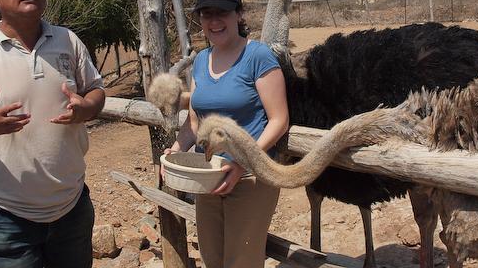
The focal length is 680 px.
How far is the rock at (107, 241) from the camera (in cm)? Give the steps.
Endpoints: (105, 224), (105, 258)
Real size ≈ 23.5 cm
Size in the image = 258 − 224 = 34 px
Distance from the camera = focal length × real size / size in the image = 680 × 23.5 / 34 = 470.0 cm
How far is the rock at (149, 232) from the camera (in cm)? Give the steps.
Endpoints: (146, 214), (152, 245)
Real size ≈ 24.7 cm
Size in the image = √((152 − 146)² + (245 − 214)²) = 32 px
Distance from the camera = focal length × real size / size in the image = 680 × 24.7 / 32 = 524.9 cm
